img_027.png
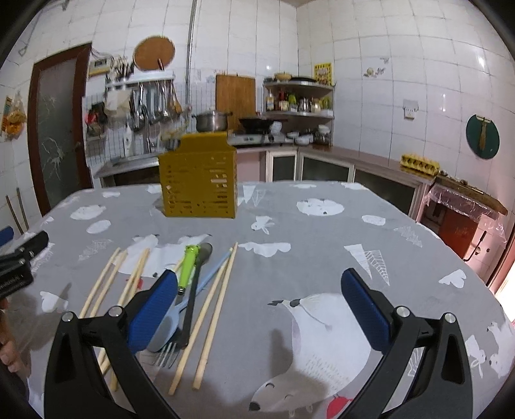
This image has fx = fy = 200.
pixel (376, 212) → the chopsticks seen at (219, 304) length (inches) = 16
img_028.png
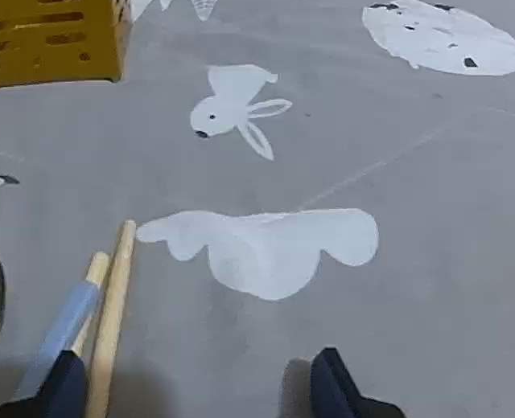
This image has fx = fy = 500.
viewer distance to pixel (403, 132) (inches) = 8
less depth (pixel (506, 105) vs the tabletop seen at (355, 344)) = tabletop seen at (355, 344)
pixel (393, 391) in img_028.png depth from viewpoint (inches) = 5
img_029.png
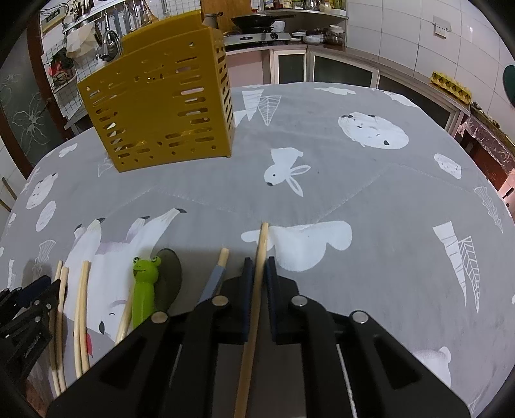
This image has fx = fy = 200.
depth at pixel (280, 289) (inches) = 3
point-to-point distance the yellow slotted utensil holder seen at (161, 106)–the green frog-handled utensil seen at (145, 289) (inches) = 6
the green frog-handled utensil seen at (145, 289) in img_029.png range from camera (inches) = 4
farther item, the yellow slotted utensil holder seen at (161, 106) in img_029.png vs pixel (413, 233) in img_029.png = yellow slotted utensil holder seen at (161, 106) in img_029.png
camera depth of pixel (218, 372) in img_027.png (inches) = 5
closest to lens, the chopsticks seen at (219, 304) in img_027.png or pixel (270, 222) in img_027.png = chopsticks seen at (219, 304) in img_027.png
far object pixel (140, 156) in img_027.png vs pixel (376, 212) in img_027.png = pixel (140, 156) in img_027.png
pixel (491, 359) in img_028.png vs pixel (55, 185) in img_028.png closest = pixel (491, 359) in img_028.png
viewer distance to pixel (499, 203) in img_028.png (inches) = 7
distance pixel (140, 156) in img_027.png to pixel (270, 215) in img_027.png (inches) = 53
